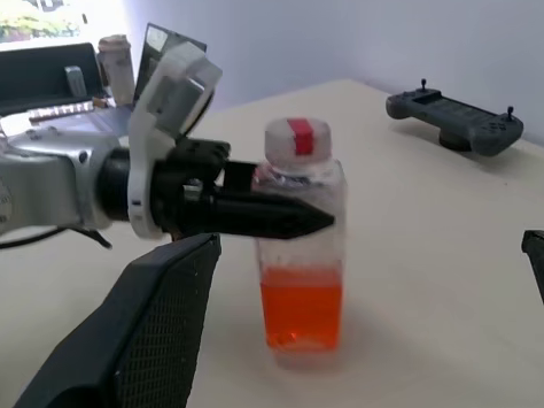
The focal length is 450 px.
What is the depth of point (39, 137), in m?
0.28
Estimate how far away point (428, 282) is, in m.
0.42
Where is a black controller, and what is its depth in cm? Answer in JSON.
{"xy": [468, 129], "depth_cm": 61.3}
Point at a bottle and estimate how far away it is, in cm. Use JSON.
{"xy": [301, 310], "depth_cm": 31.0}
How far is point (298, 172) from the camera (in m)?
0.27
